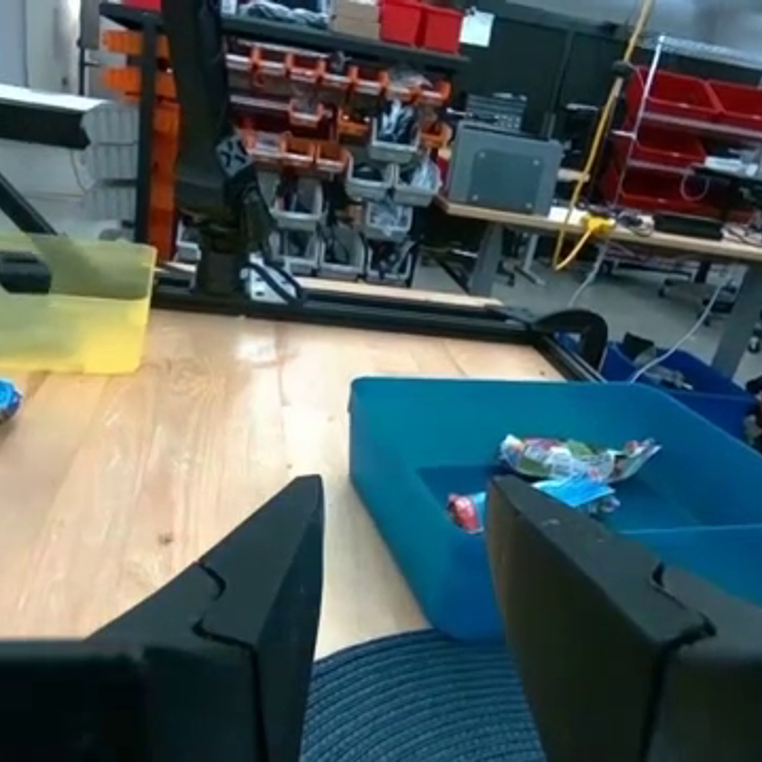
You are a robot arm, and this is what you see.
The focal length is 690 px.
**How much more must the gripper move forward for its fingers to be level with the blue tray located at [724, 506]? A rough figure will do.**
Estimated 31 cm.

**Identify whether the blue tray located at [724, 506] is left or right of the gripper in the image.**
right

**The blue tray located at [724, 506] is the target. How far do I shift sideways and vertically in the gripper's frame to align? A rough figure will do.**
You'd move 25 cm right and 18 cm down.

